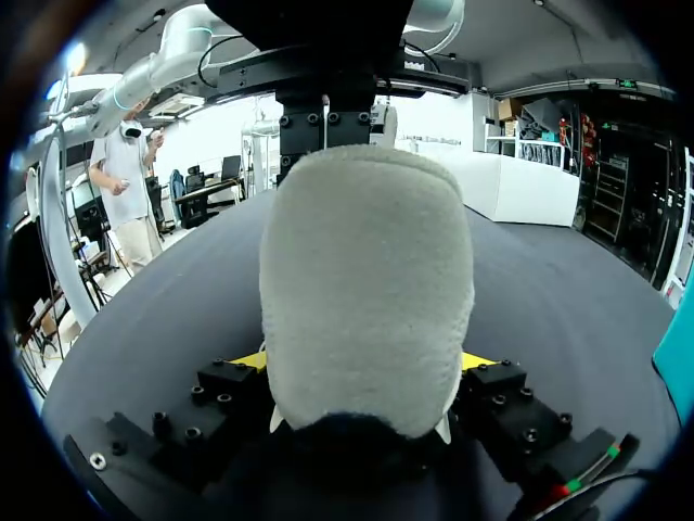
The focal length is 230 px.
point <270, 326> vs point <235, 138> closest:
Point <270, 326>
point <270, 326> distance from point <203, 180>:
512.8 cm
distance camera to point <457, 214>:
5.9 cm
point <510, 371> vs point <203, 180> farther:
Point <203, 180>
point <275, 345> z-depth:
6.2 cm
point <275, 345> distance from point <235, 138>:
531.9 cm
